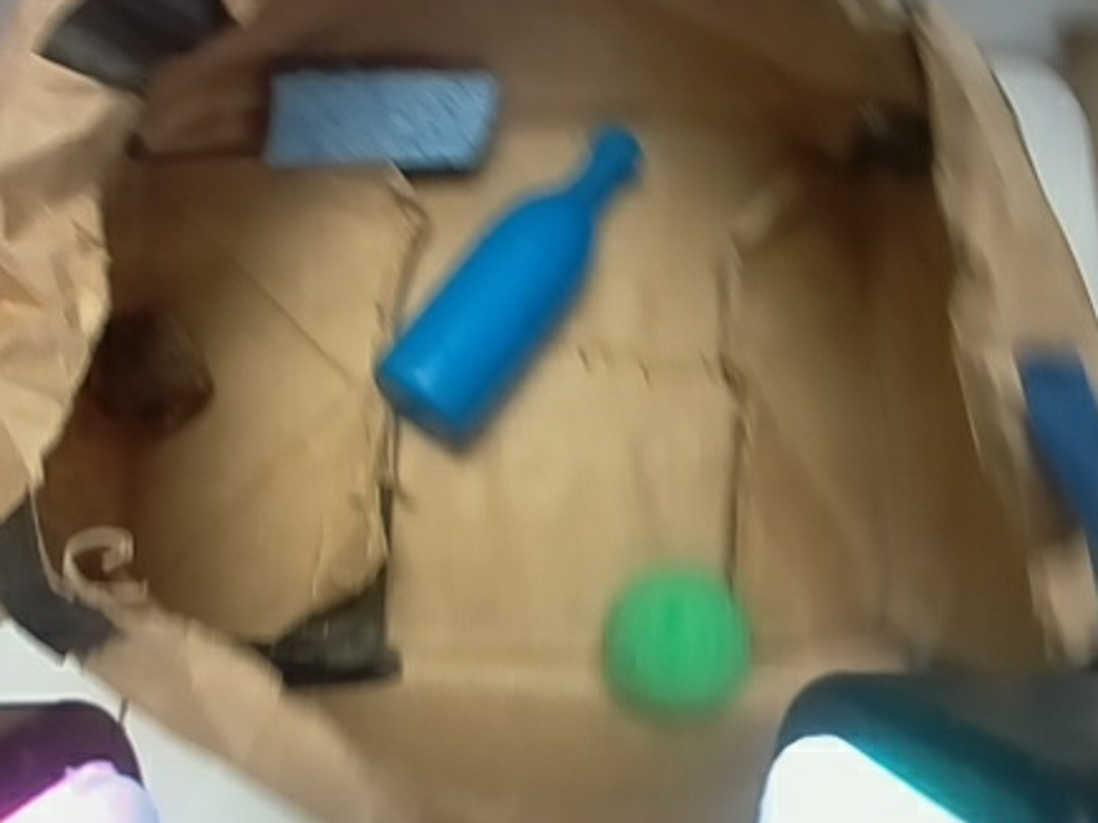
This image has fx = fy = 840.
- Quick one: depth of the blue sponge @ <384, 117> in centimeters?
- Approximately 25.9 cm.
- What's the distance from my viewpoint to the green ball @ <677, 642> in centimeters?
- 22.2 cm from the camera.
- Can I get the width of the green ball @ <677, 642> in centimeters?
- The green ball @ <677, 642>: about 3.9 cm.
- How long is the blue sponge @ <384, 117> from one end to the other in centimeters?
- I'd say 7.0 cm.
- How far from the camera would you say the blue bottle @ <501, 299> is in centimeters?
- It's 24.3 cm away.
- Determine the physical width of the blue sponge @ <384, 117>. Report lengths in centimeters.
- Just about 2.9 cm.
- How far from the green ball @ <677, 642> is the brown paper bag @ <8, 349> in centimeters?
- 17.5 cm or so.
